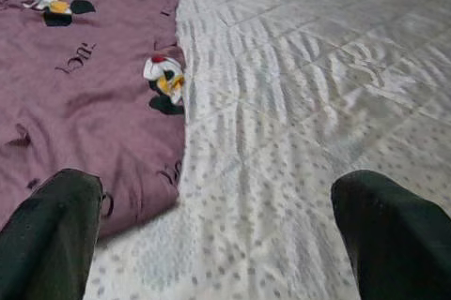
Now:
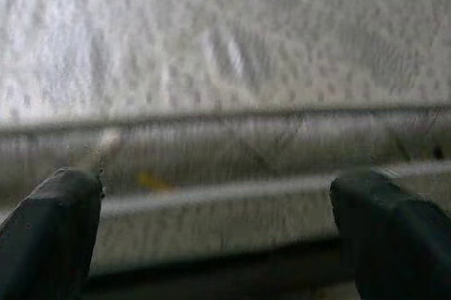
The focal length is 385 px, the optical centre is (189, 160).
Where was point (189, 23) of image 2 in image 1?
hidden
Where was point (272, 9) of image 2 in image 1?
out of view
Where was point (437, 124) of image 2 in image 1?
out of view
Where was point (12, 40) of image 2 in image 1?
[253, 228]
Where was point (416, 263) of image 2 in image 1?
on the gripper
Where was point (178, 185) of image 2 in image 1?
out of view
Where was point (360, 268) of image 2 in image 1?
on the gripper
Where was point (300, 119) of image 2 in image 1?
out of view
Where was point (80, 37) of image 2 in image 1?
[307, 226]
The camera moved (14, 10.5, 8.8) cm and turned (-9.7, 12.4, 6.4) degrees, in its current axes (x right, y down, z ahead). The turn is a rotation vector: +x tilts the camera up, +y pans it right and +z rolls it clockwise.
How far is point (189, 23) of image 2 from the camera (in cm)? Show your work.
Match in image 1: hidden, so can't triangulate
Depth ≈ 39.3 cm
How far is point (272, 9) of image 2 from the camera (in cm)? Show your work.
Match in image 1: out of view, so can't triangulate
Depth ≈ 43.1 cm
